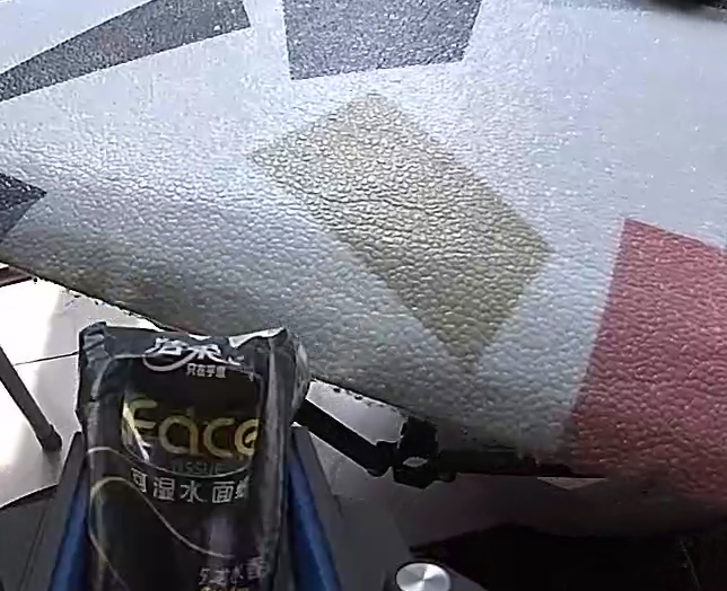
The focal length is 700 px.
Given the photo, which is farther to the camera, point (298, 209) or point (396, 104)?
point (396, 104)

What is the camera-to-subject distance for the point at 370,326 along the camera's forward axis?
16.0 centimetres

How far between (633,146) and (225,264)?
127 millimetres

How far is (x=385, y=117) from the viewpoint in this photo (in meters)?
0.204

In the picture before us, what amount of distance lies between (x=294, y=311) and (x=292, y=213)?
28 mm

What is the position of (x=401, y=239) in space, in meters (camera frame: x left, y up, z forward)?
(-0.009, 0.014, 0.171)

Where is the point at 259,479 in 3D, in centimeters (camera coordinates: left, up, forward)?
(1.6, -3.0, 11.1)

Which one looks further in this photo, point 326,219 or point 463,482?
point 463,482

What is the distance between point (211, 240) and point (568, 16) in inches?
6.91

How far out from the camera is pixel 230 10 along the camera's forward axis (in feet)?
0.836

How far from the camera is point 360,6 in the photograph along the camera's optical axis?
0.255 metres

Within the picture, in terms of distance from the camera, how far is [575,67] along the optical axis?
227 mm

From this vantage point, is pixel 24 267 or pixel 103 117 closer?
pixel 24 267

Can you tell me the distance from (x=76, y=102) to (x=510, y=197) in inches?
5.71

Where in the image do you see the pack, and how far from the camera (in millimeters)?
(185,462), 110 millimeters

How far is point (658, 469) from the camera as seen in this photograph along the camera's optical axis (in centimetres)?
14.1

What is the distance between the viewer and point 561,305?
0.159m

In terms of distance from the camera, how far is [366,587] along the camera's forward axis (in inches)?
3.31
